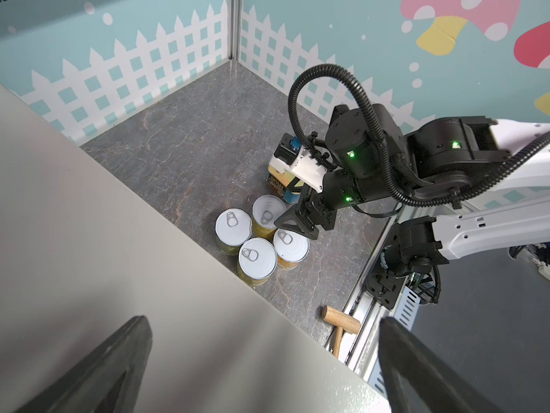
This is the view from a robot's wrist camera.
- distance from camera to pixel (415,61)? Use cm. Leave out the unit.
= 55.3
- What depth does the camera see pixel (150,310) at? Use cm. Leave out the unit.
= 12.2
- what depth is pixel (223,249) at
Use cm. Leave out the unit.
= 48.1
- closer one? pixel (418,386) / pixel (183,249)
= pixel (418,386)
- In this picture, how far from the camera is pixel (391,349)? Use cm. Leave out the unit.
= 8.8
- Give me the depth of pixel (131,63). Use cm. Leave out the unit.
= 56.9
